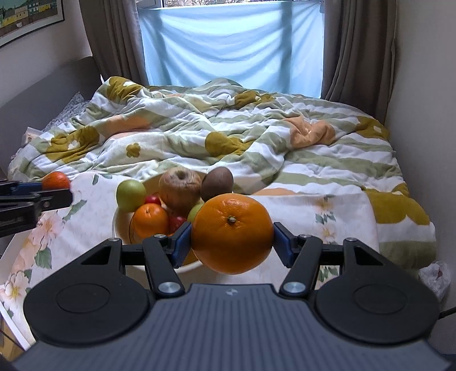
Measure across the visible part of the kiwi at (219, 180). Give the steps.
Actual span ≈ 4.9 cm
Edges: (200, 188), (233, 176)
Span in pixels = √((233 - 200)² + (188 - 176)²) = 35 px
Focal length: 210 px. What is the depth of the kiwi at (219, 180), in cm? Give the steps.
Distance = focal length × actual span / span in pixels = 210 × 4.9 / 35 = 29.4 cm
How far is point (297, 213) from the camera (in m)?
0.33
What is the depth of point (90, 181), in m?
0.41
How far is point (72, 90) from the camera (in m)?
1.11
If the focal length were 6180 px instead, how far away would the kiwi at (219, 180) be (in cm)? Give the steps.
Distance = focal length × actual span / span in pixels = 6180 × 4.9 / 35 = 865.2 cm
